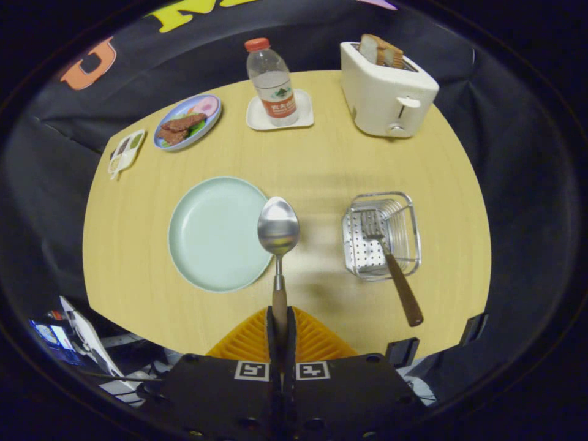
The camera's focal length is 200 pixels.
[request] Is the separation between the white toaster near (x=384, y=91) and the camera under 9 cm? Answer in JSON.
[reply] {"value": false}
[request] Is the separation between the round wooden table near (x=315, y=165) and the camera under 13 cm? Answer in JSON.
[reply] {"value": false}
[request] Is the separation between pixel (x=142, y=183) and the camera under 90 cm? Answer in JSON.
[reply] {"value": true}
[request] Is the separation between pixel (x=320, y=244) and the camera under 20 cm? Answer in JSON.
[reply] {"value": false}
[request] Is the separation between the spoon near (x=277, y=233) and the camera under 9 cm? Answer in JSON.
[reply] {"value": false}
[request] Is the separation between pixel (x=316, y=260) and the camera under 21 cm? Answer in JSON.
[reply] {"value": false}
